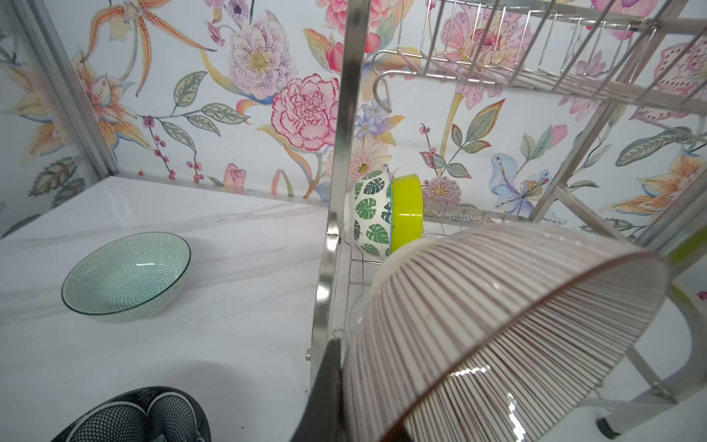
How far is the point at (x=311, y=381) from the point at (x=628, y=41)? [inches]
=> 24.6 in
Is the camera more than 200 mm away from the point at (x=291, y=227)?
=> yep
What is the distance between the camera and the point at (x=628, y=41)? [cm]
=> 38.2 cm
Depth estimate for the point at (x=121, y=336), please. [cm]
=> 27.8 cm
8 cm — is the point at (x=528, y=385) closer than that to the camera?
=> nope
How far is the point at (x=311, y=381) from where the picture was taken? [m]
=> 0.220 m
